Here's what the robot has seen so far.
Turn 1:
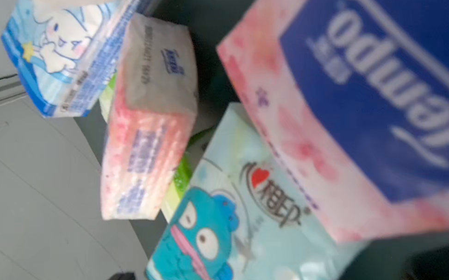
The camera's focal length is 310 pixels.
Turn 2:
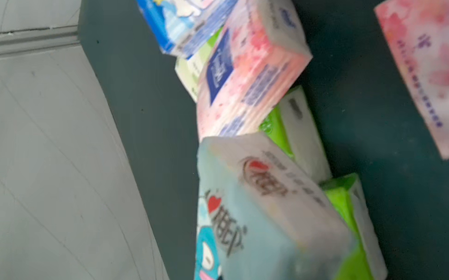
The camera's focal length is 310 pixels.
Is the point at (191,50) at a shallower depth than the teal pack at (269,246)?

no

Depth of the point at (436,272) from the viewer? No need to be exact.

~14 cm

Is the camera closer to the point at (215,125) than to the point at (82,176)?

yes

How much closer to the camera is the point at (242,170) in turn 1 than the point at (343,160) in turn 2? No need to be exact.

8 cm

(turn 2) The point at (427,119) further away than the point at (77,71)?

no

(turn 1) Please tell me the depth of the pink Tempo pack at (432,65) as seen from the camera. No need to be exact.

~3 cm

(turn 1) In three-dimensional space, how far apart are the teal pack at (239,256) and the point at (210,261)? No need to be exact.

~1 cm

